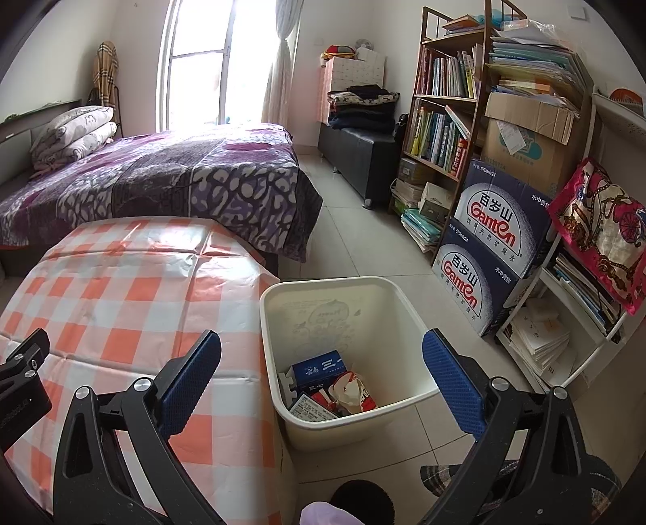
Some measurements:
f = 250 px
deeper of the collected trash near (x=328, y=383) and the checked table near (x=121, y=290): The collected trash
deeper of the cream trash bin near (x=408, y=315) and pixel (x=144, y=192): Pixel (x=144, y=192)
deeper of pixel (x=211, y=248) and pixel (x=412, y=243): Pixel (x=412, y=243)
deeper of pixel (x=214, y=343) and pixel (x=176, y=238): Pixel (x=176, y=238)
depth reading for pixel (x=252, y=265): 415 mm
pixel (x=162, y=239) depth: 428 mm
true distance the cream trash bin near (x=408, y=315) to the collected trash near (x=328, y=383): 221 mm
